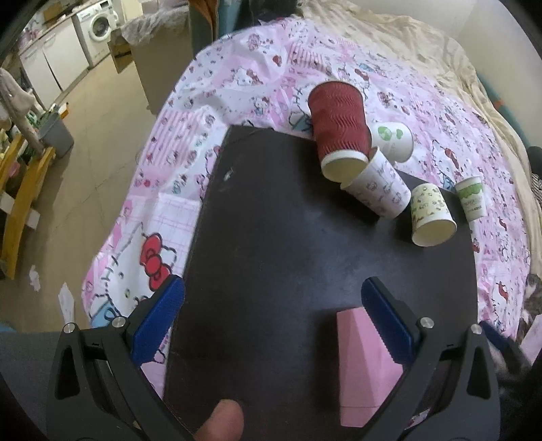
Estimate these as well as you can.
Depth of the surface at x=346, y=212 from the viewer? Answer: The surface at x=346, y=212 sits about 24.6 cm away.
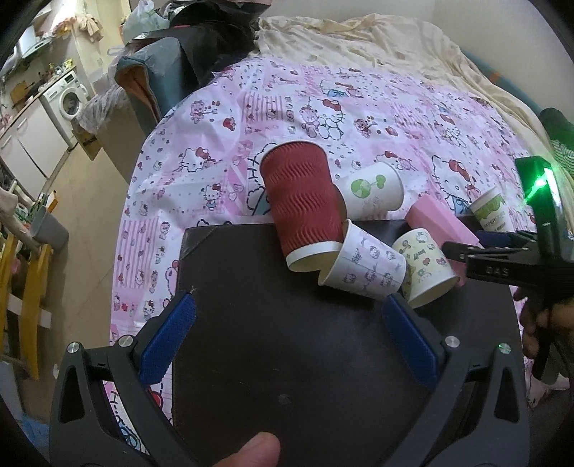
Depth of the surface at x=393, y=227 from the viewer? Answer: The surface at x=393, y=227 sits about 28.0 cm away.
